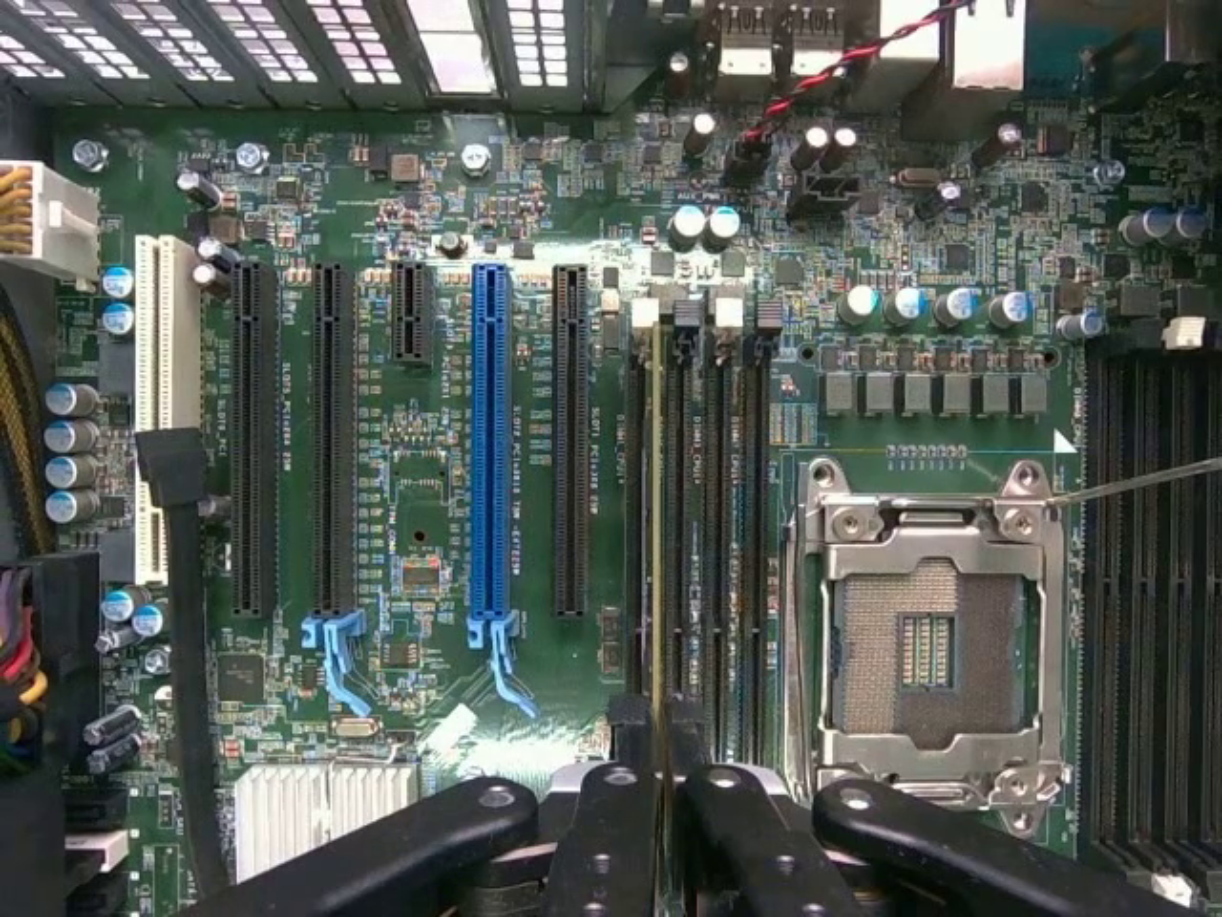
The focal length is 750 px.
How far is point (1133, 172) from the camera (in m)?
0.203
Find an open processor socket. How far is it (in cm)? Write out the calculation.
Pixel: (930, 621)
Edges: (787, 646), (1060, 646)
Size in pixels = 1060 − 787 = 273 px
True size ≈ 7.4 cm
Depth = focal length × true size ÷ size in pixels = 750 × 7.4 ÷ 273 = 20.3 cm
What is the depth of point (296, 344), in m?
0.197
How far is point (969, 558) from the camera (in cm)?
19.7
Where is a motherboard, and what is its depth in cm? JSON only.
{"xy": [432, 409], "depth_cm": 19.8}
